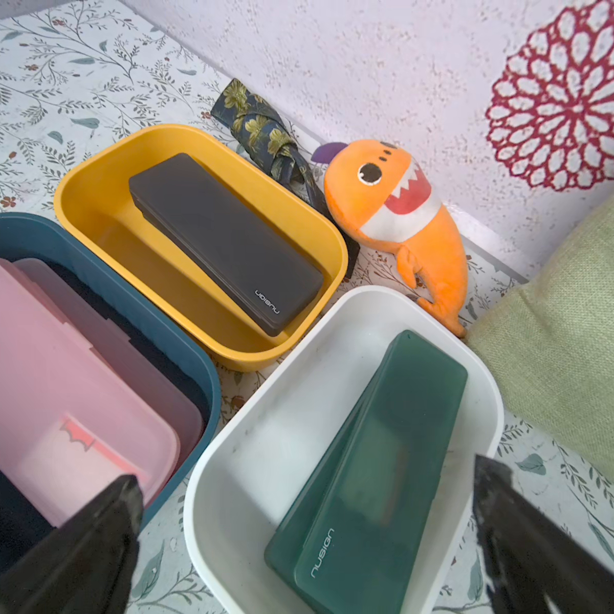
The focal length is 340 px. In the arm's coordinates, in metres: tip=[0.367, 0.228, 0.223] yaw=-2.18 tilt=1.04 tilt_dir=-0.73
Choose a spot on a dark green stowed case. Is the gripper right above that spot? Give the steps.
Dark green stowed case: at (369, 467)
Spot straight below the gripper: (257, 521)
Offset right in the picture ~ 0.077 m
Offset up in the picture ~ 0.033 m
Picture right, in the arm's axes = (cos(yaw), sin(yaw)) = (cos(-2.18), sin(-2.18)) = (-0.572, -0.820)
Picture up, in the arm's axes = (-sin(yaw), cos(yaw)) = (0.820, -0.572)
Move = offset right * picture right + offset up * picture up = 0.077 * (-0.572, -0.820) + 0.033 * (0.820, -0.572) = (-0.017, -0.082) m
Target = tip + move = (0.367, 0.228) + (-0.017, -0.082) = (0.350, 0.146) m
Length of the move = sqrt((-0.017)**2 + (-0.082)**2) = 0.084 m
Lined up (within 0.02 m)? 0.084 >= 0.02, so no
